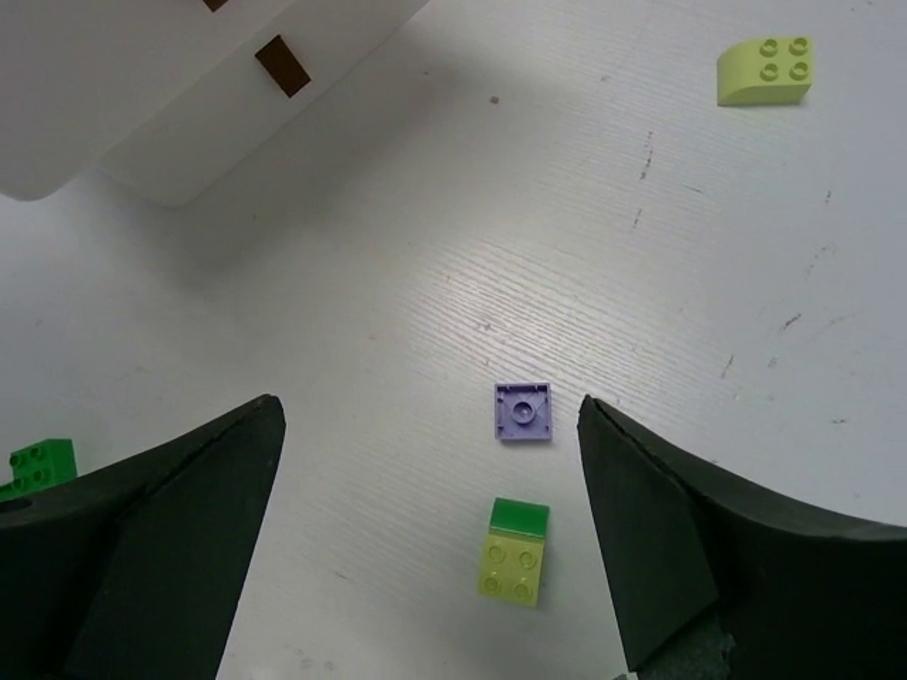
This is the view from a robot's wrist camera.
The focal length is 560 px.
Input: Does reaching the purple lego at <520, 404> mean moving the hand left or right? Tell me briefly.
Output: I'm going with right.
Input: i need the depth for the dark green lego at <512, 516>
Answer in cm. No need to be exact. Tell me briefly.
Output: Around 32 cm.
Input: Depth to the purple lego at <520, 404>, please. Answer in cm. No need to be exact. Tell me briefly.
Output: The depth is 32 cm.
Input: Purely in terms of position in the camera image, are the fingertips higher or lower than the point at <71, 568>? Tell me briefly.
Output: In the camera image, the fingertips appear higher than the point at <71, 568>.
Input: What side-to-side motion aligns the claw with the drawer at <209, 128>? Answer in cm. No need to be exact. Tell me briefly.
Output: About 16 cm to the left.
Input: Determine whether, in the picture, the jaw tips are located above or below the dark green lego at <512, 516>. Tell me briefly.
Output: The jaw tips appear above the dark green lego at <512, 516> in the picture.
